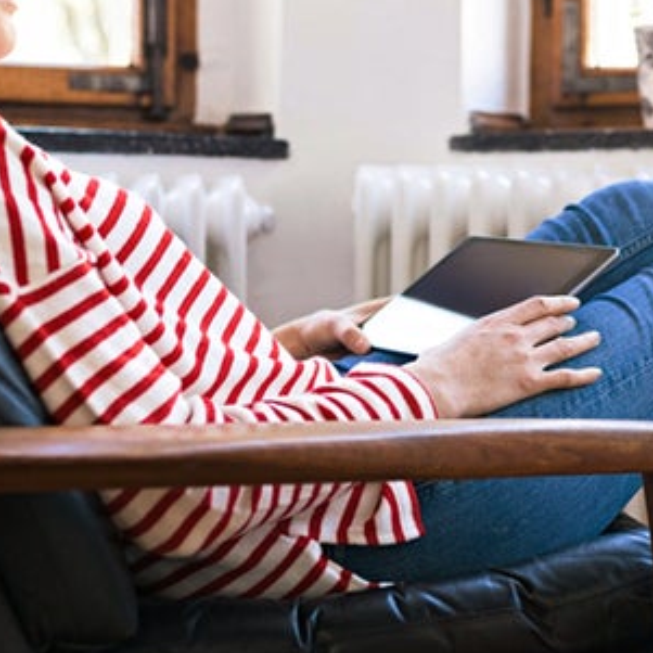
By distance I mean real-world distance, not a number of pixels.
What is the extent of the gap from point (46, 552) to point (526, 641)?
0.36 meters

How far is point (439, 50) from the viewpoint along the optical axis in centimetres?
234

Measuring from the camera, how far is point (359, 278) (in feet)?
7.35

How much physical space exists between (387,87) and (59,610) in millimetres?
1368

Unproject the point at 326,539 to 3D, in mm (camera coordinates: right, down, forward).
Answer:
(0, 162, 1295)

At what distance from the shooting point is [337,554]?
4.36ft

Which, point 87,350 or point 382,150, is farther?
point 382,150

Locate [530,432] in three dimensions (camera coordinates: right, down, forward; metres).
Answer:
(0.14, 0.07, 1.12)

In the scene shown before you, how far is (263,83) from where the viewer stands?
251cm

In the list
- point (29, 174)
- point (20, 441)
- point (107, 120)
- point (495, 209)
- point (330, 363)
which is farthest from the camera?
point (107, 120)

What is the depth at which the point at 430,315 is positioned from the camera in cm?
162

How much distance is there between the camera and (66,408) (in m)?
1.17

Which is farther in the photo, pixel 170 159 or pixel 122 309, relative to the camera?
pixel 170 159

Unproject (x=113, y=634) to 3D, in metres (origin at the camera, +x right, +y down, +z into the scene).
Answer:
(-0.14, 0.21, 1.15)

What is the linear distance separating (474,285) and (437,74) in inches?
31.8

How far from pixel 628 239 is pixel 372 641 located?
633mm

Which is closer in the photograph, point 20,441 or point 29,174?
point 20,441

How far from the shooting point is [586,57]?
2511 mm

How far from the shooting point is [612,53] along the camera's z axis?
251cm

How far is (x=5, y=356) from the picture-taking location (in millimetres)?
1148

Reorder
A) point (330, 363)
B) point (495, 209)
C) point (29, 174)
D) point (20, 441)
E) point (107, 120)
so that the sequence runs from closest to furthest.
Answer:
point (20, 441), point (29, 174), point (330, 363), point (495, 209), point (107, 120)

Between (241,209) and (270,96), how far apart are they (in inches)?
11.6

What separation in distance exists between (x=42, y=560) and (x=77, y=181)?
31cm
